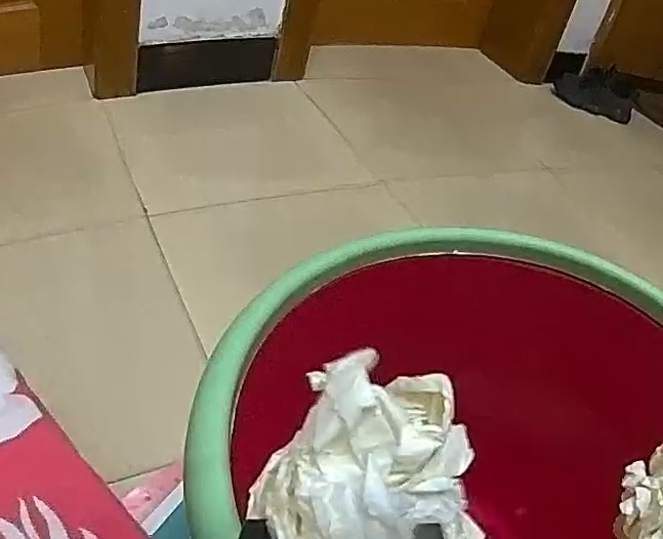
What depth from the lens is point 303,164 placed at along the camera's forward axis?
1.319 m

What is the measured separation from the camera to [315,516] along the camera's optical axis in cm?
10.6

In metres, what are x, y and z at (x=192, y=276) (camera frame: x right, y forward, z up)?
(-0.227, 1.015, -0.007)

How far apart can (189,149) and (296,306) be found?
111.1 centimetres

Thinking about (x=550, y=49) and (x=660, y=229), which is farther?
(x=550, y=49)

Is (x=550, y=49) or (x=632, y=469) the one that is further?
(x=550, y=49)

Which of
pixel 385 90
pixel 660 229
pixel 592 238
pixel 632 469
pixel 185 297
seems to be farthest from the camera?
pixel 385 90

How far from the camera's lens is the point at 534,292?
307mm

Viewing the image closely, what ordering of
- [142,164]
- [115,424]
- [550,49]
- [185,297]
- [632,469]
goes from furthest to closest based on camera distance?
[550,49]
[142,164]
[185,297]
[115,424]
[632,469]

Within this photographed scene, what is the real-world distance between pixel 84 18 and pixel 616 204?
1.422 metres

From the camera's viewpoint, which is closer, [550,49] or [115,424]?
[115,424]

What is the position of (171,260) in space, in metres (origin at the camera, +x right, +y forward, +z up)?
(-0.266, 1.032, 0.019)

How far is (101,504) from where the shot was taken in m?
0.144

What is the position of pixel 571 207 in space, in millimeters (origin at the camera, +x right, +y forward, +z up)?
(569, 1435, 163)

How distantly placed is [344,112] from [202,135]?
1.230 ft

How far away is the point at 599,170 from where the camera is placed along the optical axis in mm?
1629

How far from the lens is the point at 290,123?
143.8cm

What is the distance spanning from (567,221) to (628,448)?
3.801ft

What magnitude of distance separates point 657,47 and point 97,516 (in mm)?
2484

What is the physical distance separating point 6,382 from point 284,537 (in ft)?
0.355

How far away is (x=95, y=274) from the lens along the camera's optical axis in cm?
98.0

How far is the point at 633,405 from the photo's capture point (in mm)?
301

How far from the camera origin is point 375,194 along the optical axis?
50.61 inches
